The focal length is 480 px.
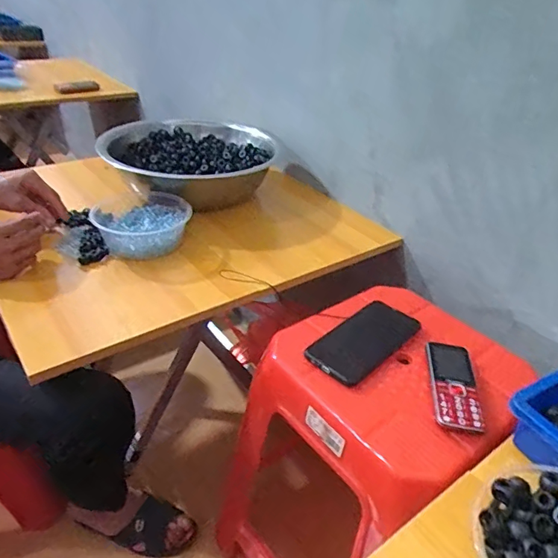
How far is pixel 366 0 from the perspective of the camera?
0.766 meters

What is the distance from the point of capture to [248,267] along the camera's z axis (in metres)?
0.727

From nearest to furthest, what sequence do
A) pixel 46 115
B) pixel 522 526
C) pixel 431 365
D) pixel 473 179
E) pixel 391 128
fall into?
pixel 522 526 < pixel 431 365 < pixel 473 179 < pixel 391 128 < pixel 46 115

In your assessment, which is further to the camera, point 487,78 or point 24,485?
point 24,485

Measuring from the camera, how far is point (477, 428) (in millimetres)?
510

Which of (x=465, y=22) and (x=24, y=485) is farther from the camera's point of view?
(x=24, y=485)

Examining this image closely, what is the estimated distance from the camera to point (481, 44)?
0.626 metres

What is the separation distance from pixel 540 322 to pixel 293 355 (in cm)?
34.6

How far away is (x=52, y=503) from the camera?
85.8 centimetres

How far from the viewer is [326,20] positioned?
84.0 centimetres

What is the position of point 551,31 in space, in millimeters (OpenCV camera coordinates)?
(308, -280, 542)

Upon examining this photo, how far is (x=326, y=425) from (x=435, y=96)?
497mm

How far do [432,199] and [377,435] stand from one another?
0.402 m

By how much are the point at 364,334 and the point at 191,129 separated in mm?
632

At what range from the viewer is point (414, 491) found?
18.76 inches

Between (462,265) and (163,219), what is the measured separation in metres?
0.474

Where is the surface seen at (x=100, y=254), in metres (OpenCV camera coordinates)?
(-0.272, -0.037, 0.730)

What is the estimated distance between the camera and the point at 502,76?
2.004 feet

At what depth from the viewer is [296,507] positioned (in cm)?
101.6

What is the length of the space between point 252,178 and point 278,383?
436 millimetres

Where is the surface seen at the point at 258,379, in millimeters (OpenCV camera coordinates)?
(-28, 135, 647)

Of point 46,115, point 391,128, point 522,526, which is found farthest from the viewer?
point 46,115

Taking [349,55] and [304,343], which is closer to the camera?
[304,343]
